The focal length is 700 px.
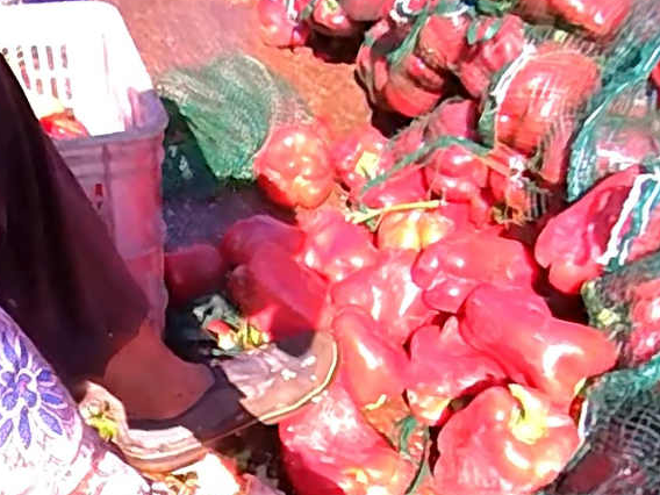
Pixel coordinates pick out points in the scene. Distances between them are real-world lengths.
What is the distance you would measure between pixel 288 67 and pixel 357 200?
0.590 meters

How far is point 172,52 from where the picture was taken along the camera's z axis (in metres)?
1.458

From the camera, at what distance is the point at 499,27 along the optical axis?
2.916 feet

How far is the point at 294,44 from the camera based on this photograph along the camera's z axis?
4.863 feet

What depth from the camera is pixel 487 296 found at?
0.686 meters

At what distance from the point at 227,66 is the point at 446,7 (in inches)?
13.35

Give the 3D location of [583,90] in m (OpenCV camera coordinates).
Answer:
(0.254, -0.159, 0.804)

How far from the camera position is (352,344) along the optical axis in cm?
69.2

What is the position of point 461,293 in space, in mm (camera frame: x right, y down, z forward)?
(125, 48, 727)

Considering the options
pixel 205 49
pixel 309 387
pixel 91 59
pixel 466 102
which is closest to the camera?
pixel 309 387

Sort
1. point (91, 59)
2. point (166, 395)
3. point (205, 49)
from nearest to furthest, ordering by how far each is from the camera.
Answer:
point (166, 395) < point (91, 59) < point (205, 49)

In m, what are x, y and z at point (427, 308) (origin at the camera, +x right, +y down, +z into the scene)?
(0.098, 0.068, 0.780)

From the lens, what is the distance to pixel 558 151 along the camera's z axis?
0.788 meters

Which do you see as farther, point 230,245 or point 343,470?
point 230,245

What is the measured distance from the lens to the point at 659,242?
2.175 ft

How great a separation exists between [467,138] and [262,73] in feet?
1.213

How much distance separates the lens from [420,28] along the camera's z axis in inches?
38.35

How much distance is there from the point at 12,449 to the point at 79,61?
641 millimetres

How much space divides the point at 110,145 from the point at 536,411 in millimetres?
410

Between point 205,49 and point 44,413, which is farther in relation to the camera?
point 205,49

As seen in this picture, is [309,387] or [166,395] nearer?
[166,395]

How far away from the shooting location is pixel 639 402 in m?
0.603

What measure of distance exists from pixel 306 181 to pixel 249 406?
44.8cm
